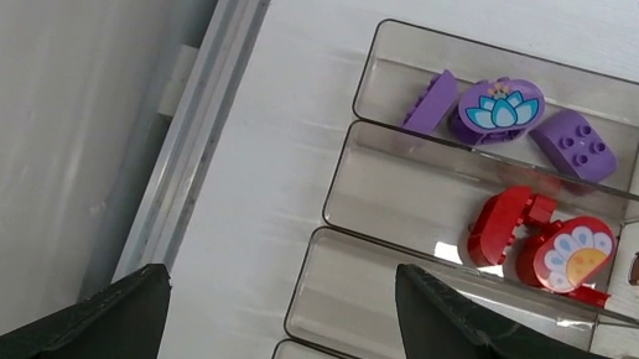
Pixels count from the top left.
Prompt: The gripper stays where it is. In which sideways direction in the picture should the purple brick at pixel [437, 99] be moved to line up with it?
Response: left

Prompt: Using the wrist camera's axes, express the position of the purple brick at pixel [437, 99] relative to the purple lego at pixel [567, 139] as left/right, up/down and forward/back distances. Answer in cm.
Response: 9.9 centimeters to the left / 3.0 centimeters up / 0.0 centimeters forward

